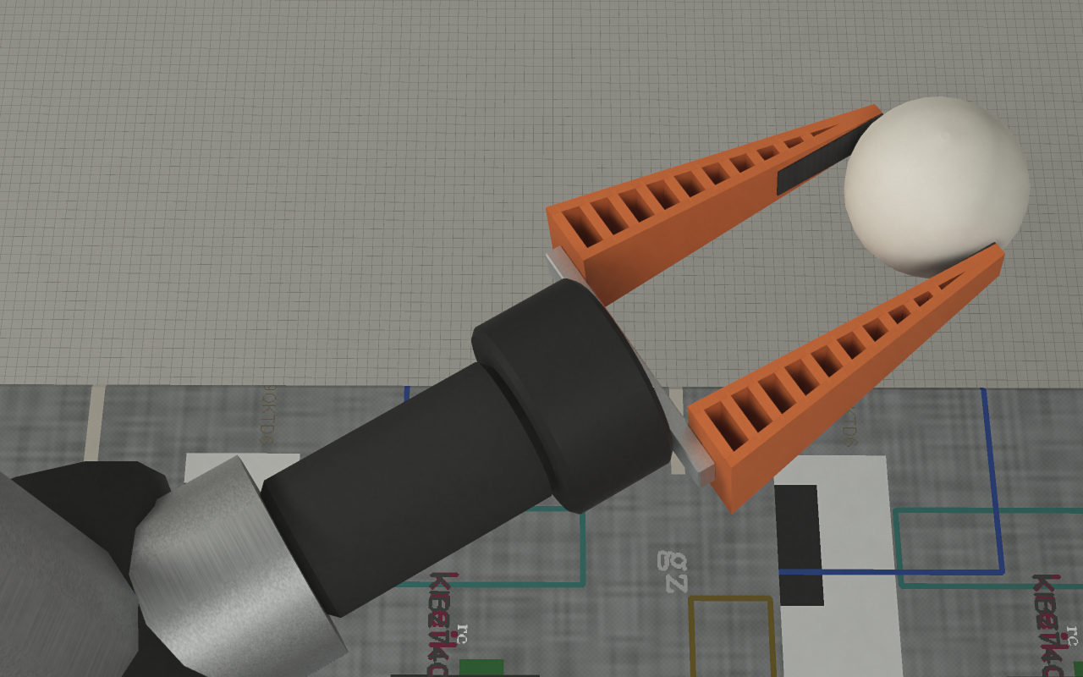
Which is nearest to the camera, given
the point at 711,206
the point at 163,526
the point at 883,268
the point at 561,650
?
the point at 163,526

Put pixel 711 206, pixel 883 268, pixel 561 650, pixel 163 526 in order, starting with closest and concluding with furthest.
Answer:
pixel 163 526, pixel 711 206, pixel 561 650, pixel 883 268

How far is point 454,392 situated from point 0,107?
3.886 feet

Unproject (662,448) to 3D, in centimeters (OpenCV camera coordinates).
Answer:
(3.5, 3.2, 50.0)

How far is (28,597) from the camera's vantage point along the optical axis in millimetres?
407

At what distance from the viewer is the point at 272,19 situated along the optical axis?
1598 millimetres

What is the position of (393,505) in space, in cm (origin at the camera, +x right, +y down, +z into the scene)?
(-4.2, 4.7, 48.3)

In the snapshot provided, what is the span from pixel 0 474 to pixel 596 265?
0.192m

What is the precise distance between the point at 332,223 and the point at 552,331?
1048mm

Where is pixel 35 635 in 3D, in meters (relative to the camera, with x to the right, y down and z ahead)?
(-0.121, 0.071, 0.412)

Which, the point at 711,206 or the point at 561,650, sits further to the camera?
the point at 561,650

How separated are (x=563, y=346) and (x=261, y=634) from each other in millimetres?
116

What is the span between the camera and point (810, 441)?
0.514m

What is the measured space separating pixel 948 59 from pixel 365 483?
121.7 cm

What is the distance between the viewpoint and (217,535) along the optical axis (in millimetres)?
470

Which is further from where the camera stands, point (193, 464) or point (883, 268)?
point (883, 268)

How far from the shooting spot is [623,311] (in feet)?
4.877

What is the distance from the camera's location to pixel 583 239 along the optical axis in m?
0.545

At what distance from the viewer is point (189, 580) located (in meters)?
0.465

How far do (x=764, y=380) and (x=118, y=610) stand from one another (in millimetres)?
191

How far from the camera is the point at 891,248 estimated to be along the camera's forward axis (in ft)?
1.725

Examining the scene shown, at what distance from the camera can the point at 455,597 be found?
760 millimetres

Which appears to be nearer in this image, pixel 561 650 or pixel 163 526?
pixel 163 526
